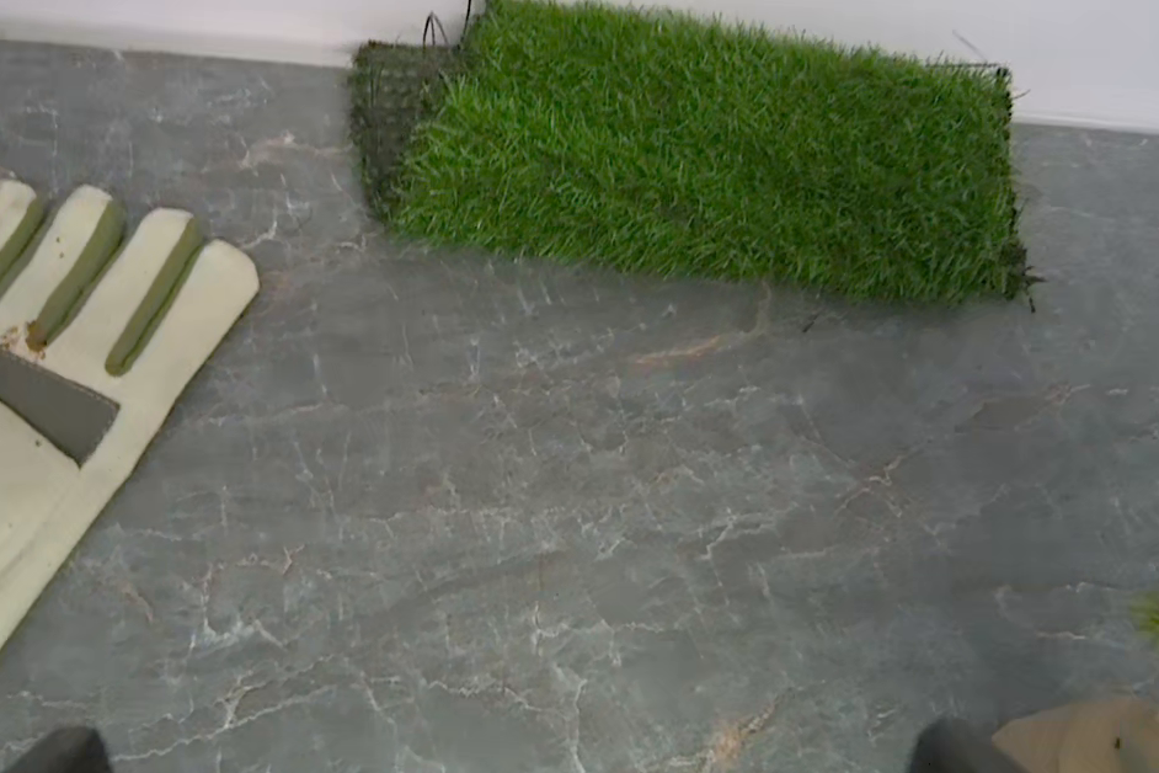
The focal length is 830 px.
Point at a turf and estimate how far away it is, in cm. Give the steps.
Pixel: (647, 143)
Opposite edges: (353, 103), (1013, 188)
Apparent size = sqrt((1013 - 353)**2 + (188 - 103)**2) = 665 px
Real size ~ 37.8 cm
Depth = focal length * real size / apparent size = 830 * 37.8 / 665 = 47.2 cm
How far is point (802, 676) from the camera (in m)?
0.356
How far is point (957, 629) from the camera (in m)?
0.377
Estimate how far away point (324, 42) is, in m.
0.525
